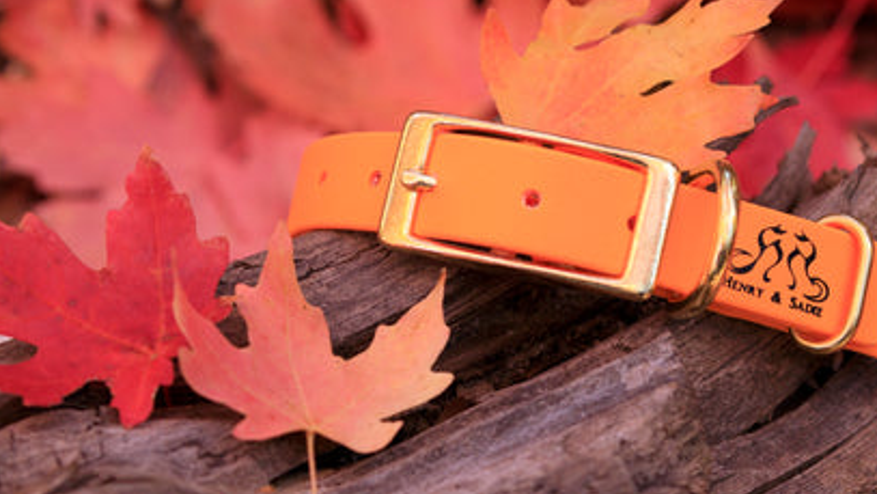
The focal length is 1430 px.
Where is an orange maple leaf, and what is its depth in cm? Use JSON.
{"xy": [311, 365], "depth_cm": 24.6}
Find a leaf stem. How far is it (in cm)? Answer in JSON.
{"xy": [313, 482], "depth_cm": 23.5}
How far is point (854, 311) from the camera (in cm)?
26.4
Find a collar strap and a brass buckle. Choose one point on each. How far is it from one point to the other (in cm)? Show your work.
Collar strap: pixel (645, 242), depth ≈ 25.4 cm
Brass buckle: pixel (425, 180), depth ≈ 25.9 cm
Difference across the image ≈ 4.1 cm
Depth difference = 25.9 − 25.4 = 0.5 cm
Straight-line distance = √(difference across the image² + depth difference²) = √(4.1² + 0.5²) = 4.1 cm
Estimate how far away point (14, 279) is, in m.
0.243
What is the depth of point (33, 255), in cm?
24.3
